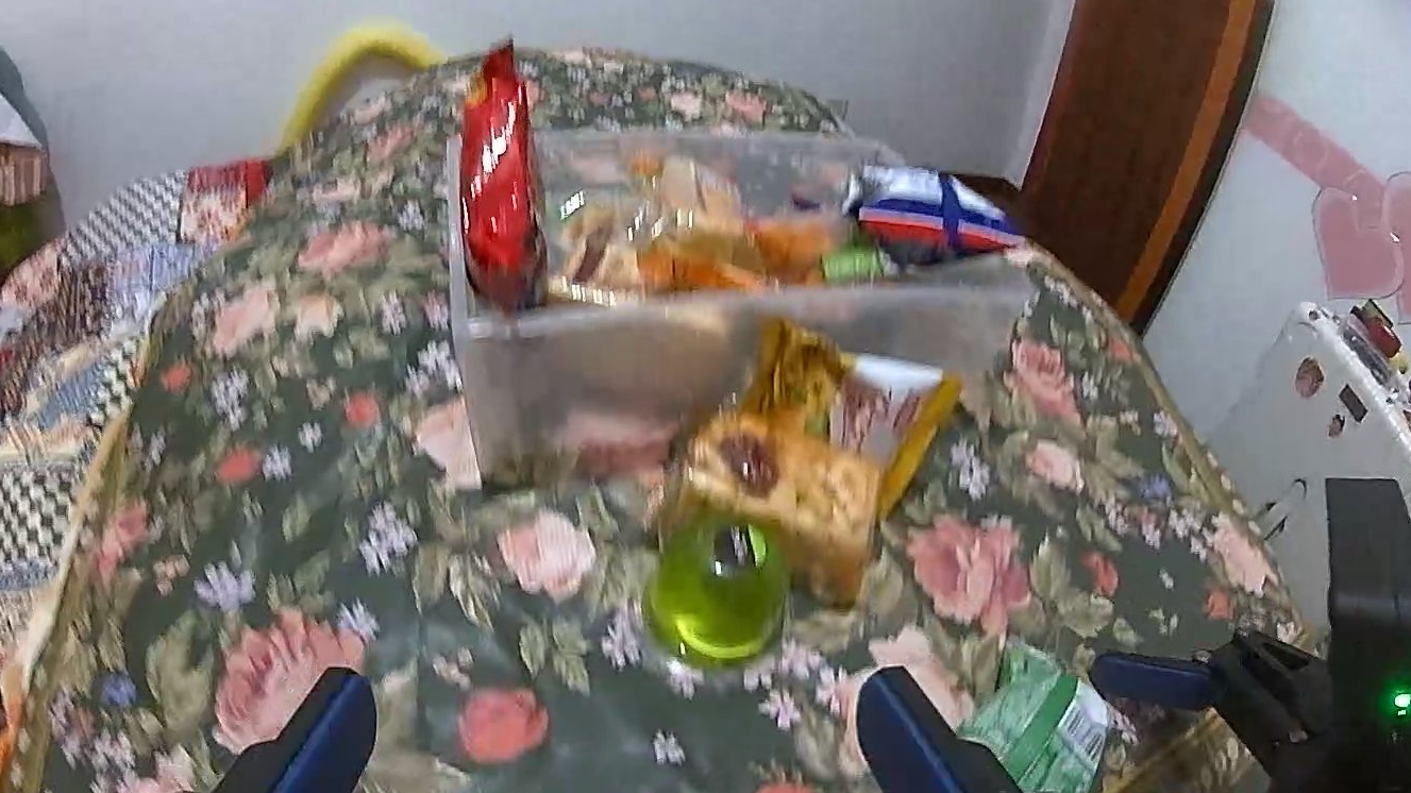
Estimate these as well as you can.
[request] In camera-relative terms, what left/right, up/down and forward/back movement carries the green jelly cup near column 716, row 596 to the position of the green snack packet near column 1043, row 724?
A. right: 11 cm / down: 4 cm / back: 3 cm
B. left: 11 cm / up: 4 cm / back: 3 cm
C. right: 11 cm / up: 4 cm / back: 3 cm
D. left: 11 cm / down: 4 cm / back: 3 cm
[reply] A
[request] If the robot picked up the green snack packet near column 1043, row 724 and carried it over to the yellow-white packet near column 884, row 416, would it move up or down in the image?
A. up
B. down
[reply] A
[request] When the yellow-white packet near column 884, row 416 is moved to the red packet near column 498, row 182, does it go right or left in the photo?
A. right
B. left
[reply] B
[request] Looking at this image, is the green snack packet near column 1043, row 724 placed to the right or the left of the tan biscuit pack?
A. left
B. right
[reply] B
